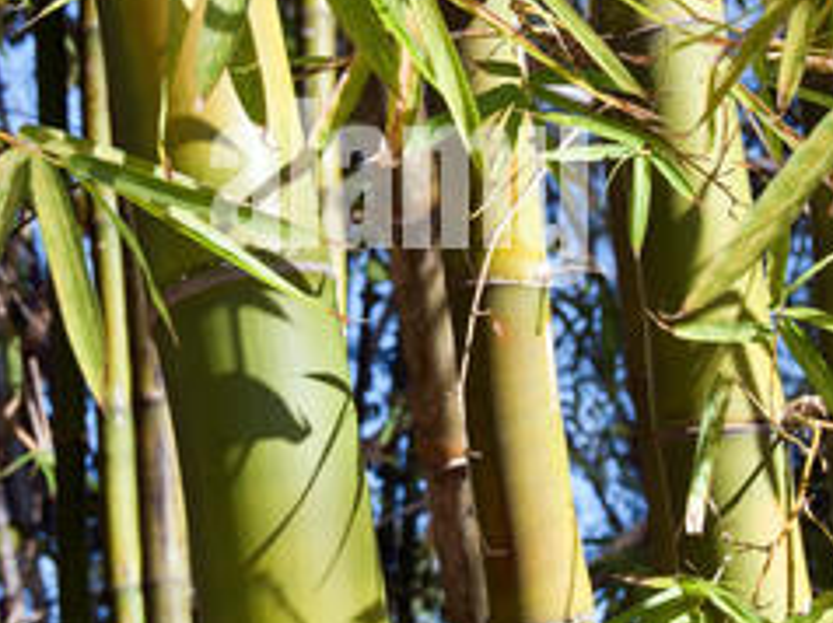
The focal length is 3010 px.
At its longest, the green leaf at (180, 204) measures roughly 0.15m.
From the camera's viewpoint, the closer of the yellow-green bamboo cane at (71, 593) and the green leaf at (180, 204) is the green leaf.
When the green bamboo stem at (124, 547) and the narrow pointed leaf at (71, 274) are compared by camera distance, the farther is the green bamboo stem.
